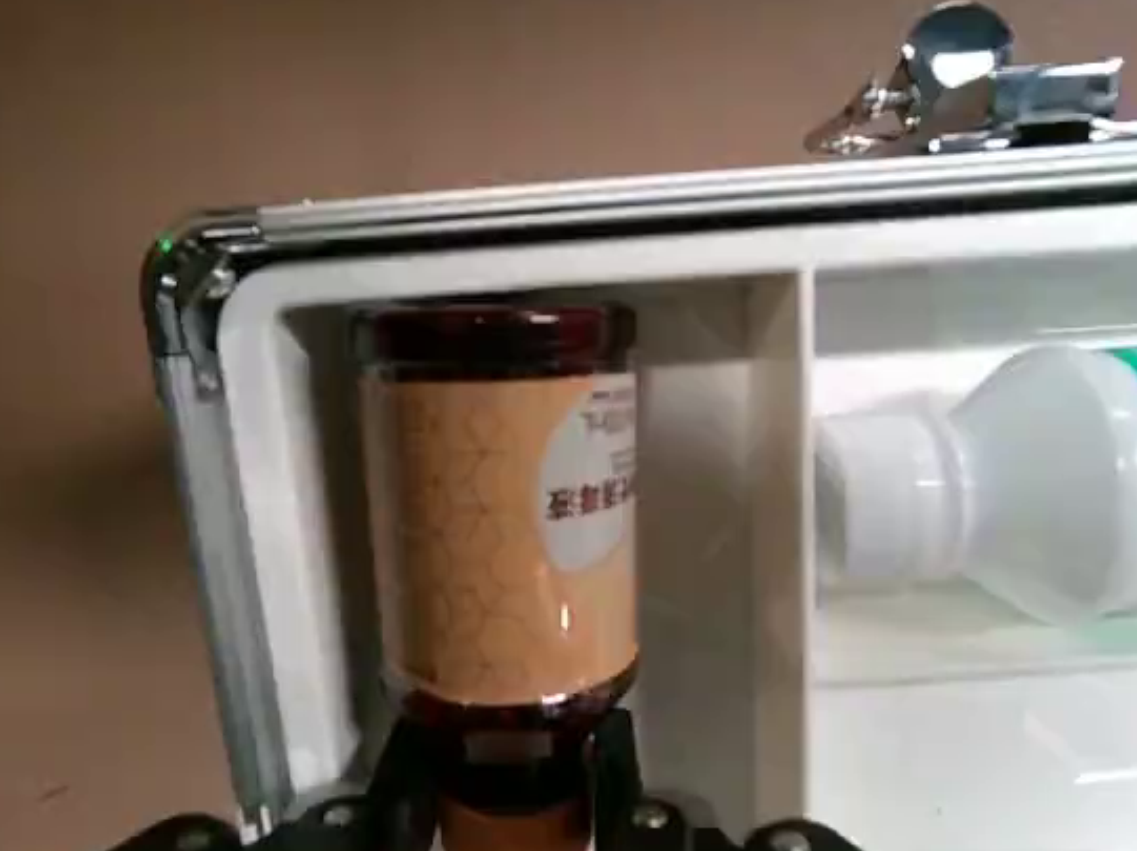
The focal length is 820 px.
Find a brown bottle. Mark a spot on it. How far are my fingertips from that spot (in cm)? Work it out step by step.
Where the fingertips would meet: at (519, 751), depth ≈ 15.6 cm
Brown bottle: at (501, 406), depth ≈ 10.5 cm
Ahead = object depth − fingertip depth = 10.5 − 15.6 = -5.1 cm
Right of the fingertips ≈ 0.0 cm
Down from the fingertips ≈ -6.1 cm
Straight-line distance = √(ahead² + right² + down²) = √((-5.1)² + 0.0² + (-6.1)²) = 8.0 cm
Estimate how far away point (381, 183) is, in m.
0.222
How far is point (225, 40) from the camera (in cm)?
21.5
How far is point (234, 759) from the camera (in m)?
0.129
